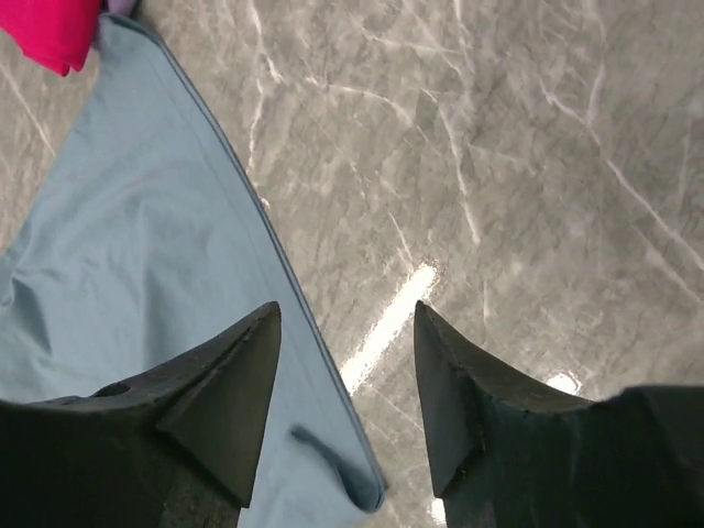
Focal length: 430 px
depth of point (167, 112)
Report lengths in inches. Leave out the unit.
13.9
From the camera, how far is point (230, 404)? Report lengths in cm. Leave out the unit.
9.4
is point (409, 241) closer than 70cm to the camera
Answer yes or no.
Yes.
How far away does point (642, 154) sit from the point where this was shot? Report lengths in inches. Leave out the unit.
8.3
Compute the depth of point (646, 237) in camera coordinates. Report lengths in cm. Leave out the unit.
21.4
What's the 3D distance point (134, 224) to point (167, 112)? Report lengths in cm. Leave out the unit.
10.5
